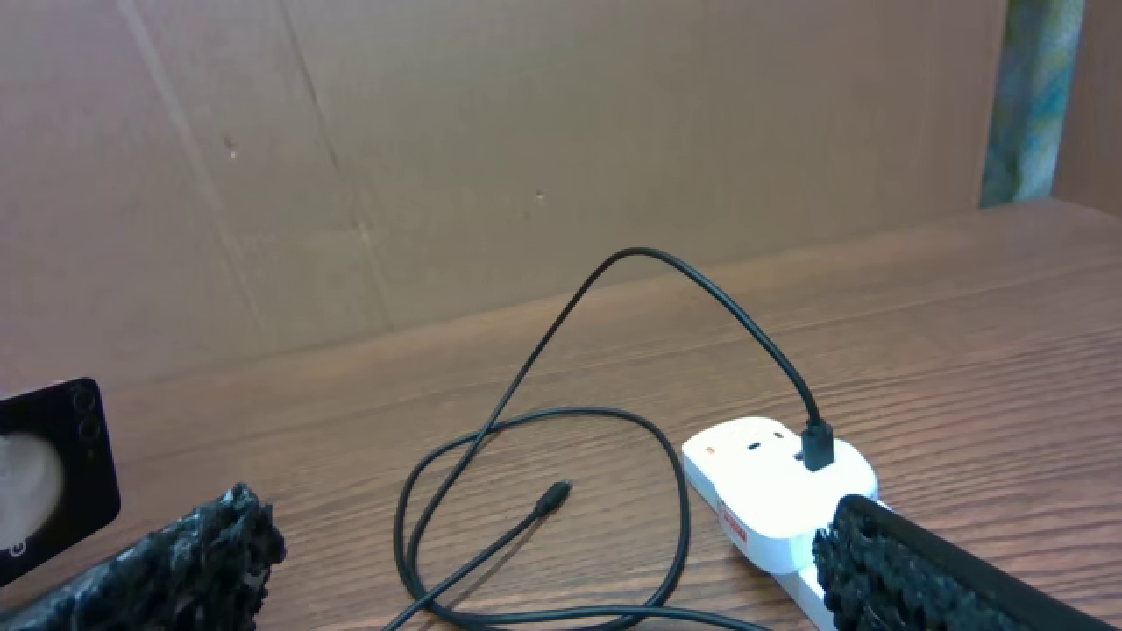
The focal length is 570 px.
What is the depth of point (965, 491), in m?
0.298
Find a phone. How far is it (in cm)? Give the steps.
Pixel: (60, 493)
Opposite edges: (60, 382), (60, 551)
Size in the image = 551 − 382 = 169 px
True size ≈ 7.0 cm
Distance = focal length × true size ÷ size in the image = 570 × 7.0 ÷ 169 = 23.6 cm
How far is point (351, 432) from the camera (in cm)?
47.3
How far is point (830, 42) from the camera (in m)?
0.547
